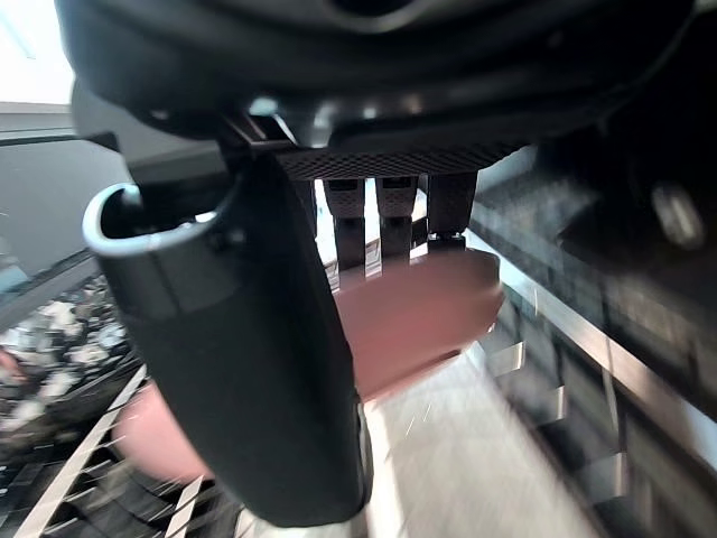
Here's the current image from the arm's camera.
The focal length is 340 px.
What's the distance from my viewpoint to the spot at x=313, y=176? 8 cm
distance from the spot at x=301, y=448 to the spot at x=263, y=94? 6 cm
Judge whether the spot at x=252, y=48 lies more than 9.9 cm away from the camera. True or false? false
how far the spot at x=428, y=372 from the spot at x=252, y=48 11 cm
